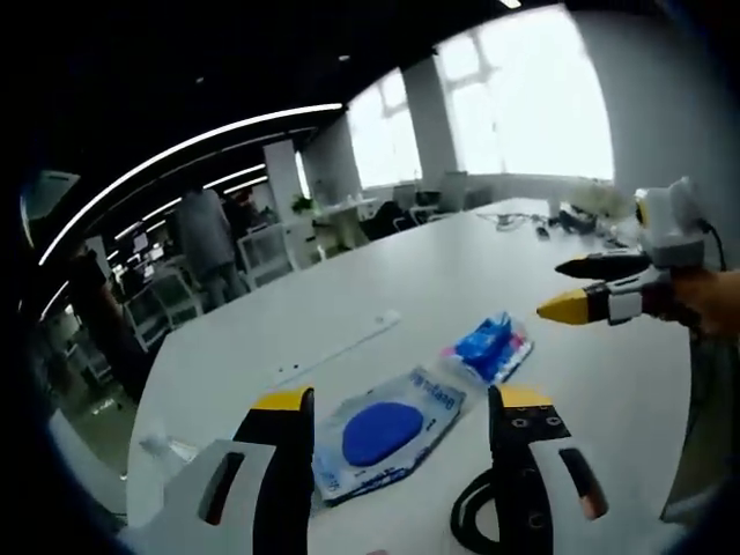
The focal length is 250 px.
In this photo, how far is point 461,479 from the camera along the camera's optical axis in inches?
7.64

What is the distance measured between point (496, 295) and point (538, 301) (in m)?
0.10

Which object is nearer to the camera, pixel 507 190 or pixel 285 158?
pixel 507 190

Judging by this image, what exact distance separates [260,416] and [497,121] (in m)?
2.70

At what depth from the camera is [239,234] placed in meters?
1.79

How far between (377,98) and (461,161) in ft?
6.12

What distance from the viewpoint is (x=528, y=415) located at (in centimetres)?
7.5

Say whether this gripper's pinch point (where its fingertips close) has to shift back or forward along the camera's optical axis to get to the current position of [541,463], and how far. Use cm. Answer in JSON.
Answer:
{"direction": "back", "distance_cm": 7.5}

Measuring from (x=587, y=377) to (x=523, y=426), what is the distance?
1.015 feet

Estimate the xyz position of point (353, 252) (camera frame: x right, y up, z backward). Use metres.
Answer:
(-0.175, 0.138, -1.026)

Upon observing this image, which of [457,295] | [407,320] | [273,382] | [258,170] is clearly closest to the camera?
[273,382]

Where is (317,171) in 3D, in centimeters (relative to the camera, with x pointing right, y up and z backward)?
(-189.0, 277.5, -533.9)

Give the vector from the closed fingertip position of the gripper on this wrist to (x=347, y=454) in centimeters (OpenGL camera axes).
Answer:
(-5.3, -14.9, -11.1)

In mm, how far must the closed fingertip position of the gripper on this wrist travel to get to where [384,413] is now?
199

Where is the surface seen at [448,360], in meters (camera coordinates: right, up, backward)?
(0.085, -0.119, -0.373)

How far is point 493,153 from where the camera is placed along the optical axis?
6.955 feet

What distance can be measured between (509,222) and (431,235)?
0.38 m

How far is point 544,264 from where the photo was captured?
1.972 ft

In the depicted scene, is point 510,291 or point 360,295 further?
point 360,295

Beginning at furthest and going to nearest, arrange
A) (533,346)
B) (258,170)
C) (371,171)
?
(258,170), (371,171), (533,346)

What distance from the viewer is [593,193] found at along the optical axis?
935mm

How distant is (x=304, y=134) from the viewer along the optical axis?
480.9cm

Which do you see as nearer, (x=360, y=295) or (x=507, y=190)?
(x=360, y=295)

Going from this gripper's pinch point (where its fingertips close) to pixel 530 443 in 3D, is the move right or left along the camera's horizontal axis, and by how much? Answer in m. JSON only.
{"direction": "right", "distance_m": 0.048}

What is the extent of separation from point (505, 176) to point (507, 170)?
63 mm

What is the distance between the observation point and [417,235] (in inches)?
42.60

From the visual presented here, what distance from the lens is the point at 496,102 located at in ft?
5.82
